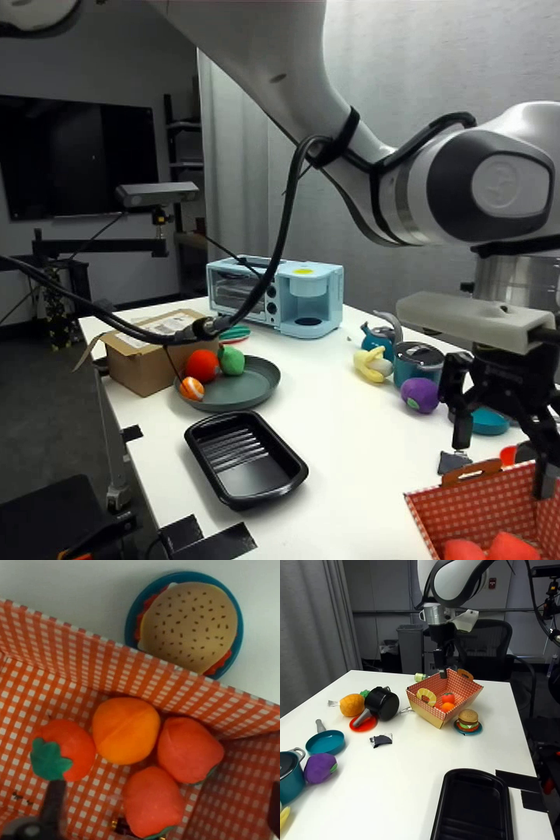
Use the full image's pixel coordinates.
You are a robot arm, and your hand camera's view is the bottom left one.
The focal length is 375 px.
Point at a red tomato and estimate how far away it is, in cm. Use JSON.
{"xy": [77, 747], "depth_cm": 29.5}
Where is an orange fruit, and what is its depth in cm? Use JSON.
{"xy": [125, 730], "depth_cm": 30.1}
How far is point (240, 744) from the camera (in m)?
0.31
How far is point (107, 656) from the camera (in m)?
0.26
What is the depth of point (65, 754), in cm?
29.0
